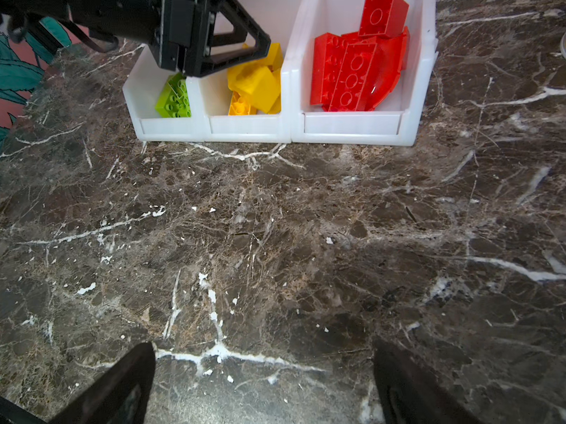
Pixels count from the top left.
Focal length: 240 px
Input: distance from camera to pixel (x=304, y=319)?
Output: 22.3 cm
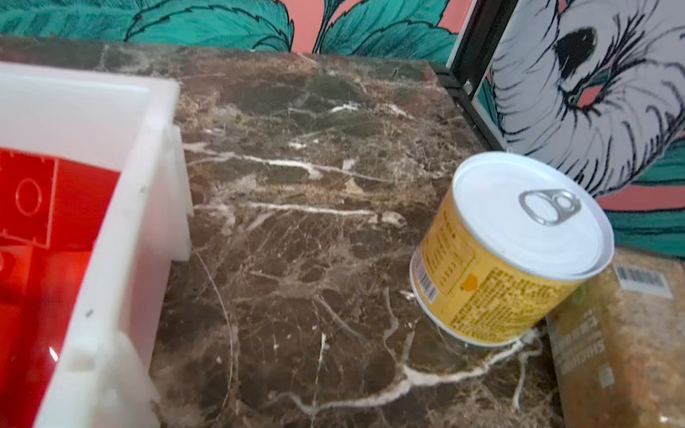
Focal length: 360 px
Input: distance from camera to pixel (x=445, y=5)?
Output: 42.7 cm
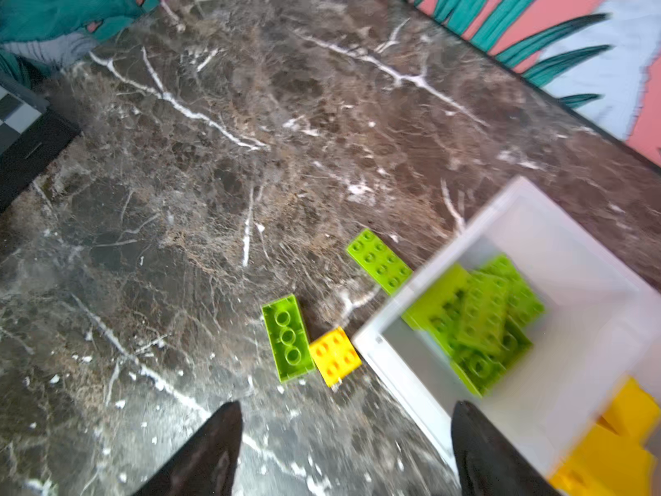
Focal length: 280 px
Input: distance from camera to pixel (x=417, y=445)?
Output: 22.8 cm
